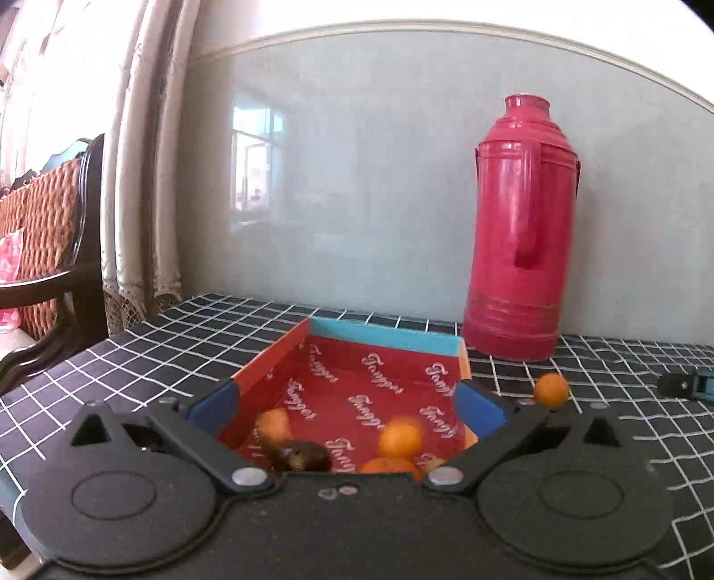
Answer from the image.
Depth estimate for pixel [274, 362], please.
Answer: 28.5 centimeters
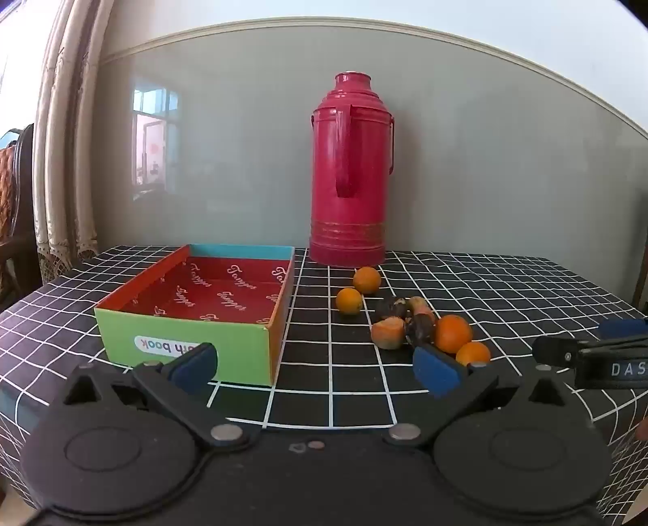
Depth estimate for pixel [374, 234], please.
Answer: 53.2 centimeters
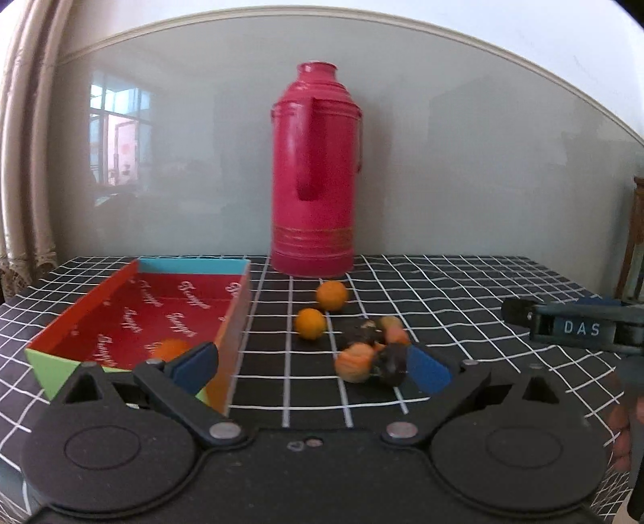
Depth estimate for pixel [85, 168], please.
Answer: 52.2 centimeters
